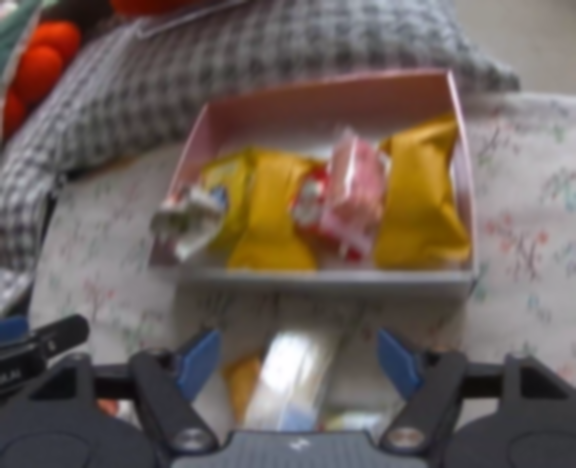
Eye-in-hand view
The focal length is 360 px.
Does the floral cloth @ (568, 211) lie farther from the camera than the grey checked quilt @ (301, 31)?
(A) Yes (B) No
(B)
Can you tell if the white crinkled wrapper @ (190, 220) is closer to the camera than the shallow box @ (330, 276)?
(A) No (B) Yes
(A)
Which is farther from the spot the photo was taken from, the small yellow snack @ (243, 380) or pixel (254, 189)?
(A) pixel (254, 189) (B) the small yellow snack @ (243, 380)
(A)
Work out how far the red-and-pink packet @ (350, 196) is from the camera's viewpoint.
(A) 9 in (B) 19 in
(A)
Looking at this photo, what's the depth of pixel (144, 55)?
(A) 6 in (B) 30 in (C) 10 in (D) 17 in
(D)
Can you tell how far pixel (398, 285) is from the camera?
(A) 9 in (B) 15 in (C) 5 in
(A)
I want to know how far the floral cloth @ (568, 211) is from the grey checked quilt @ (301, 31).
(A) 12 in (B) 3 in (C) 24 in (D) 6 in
(A)
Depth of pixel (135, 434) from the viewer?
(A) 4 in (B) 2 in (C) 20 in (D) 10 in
(B)
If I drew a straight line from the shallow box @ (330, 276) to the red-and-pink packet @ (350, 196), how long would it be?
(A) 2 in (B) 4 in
(A)
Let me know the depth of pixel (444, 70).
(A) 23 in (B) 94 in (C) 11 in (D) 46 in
(C)
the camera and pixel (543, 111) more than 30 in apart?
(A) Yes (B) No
(B)
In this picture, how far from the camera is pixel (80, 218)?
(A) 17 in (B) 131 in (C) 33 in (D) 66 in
(A)
